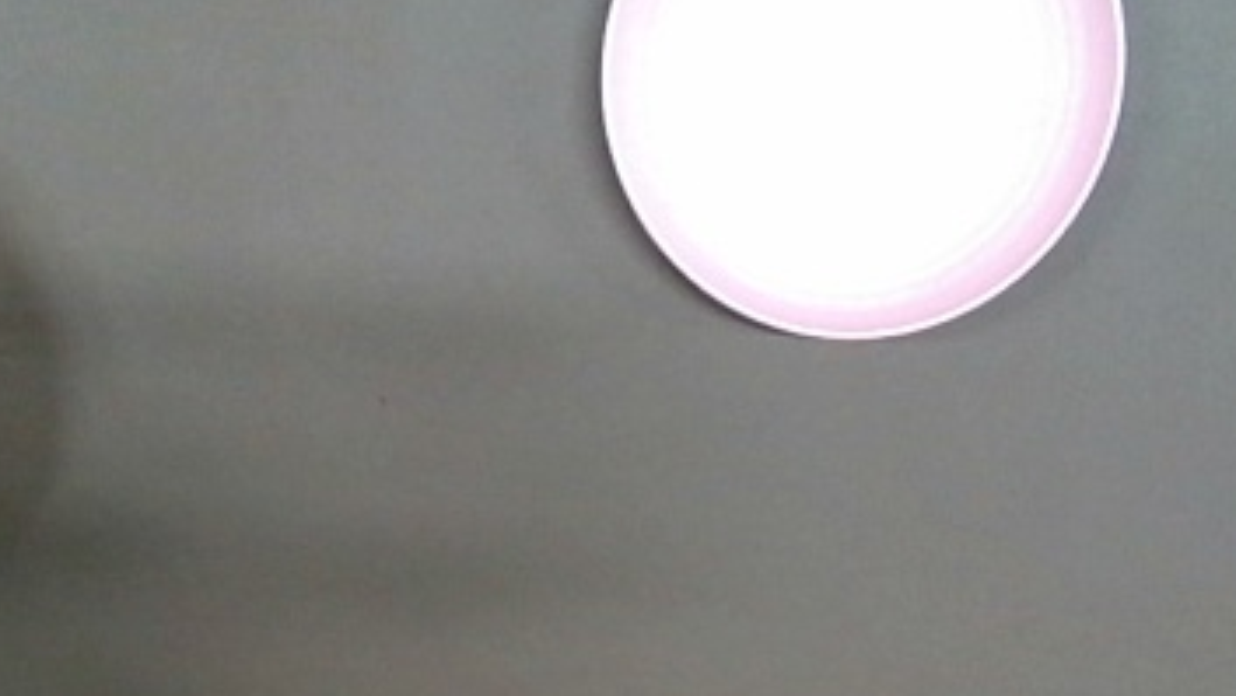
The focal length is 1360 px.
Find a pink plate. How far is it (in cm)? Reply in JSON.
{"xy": [863, 54], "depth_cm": 51.8}
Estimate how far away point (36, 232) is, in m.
0.559
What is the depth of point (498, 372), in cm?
57.0
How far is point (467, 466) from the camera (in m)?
0.582
